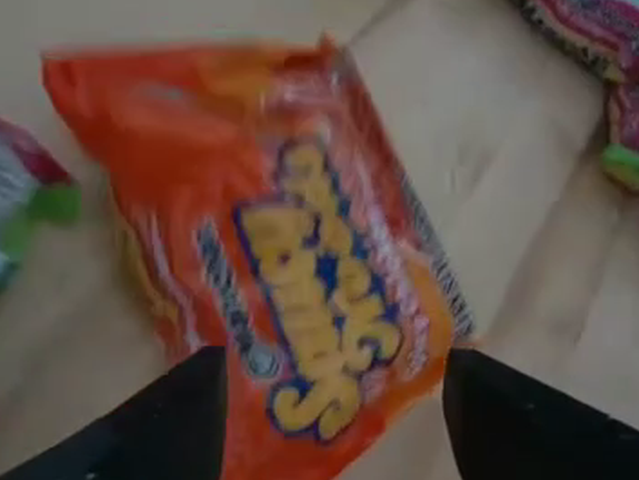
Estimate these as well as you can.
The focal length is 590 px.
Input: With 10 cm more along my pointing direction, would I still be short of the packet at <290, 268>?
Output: No.
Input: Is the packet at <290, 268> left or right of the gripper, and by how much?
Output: 1.0 cm to the left.
